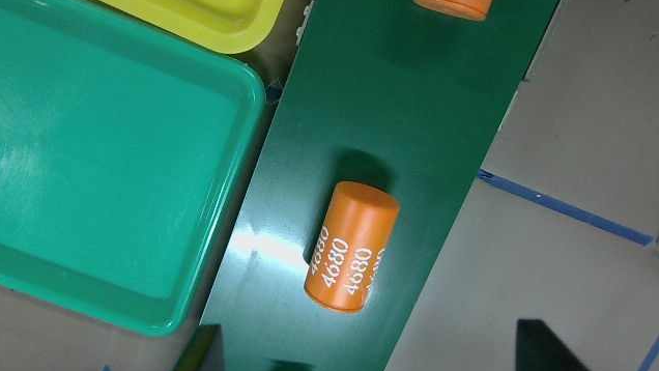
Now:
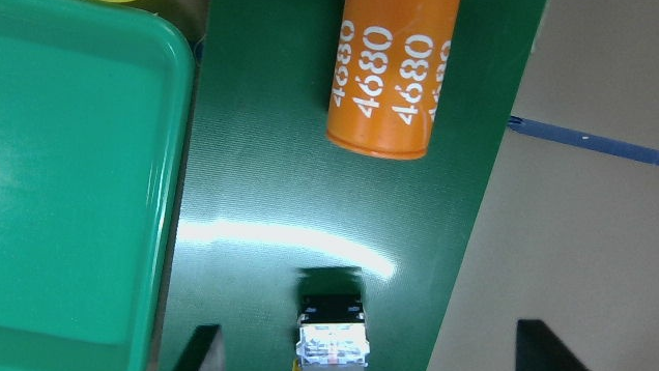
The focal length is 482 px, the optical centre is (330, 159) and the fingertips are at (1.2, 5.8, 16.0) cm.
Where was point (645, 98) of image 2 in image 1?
[586, 173]
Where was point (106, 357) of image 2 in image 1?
[153, 307]
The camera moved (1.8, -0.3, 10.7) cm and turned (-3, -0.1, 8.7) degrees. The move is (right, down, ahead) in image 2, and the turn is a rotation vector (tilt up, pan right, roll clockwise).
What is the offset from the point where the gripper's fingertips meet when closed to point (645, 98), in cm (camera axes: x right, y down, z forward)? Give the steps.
Match in image 1: (586, 173)
Lens distortion: small
With the camera's turn undone = (586, 173) rotated by (3, 0.1, -8.7) degrees = (585, 109)
Disparity in x = 585 − 645 = -60 px
Pixels from centre = 585 − 330 = 255 px
Depth = (focal length × move right − pixels from centre × move ahead) ÷ disparity = (482 × 1.8 − 255 × 10.7) ÷ (-60) = (867.6 − 2728.5) ÷ (-60) = -1860.9 ÷ (-60) = 31.0 cm
Right of the camera = (x − centre x) × depth ÷ focal length = (645 − 330) × 31.0 ÷ 482 = 20.3 cm
Down from the camera = (y − centre y) × depth ÷ focal length = (98 − 159) × 31.0 ÷ 482 = -3.9 cm
Offset = (right, down, depth) − fingertips = (20.3, -3.9, 31.0) − (1.2, 5.8, 16.0) = (19.1, -9.7, 15.0) cm
If I closed now, would that point be between the fingertips? no
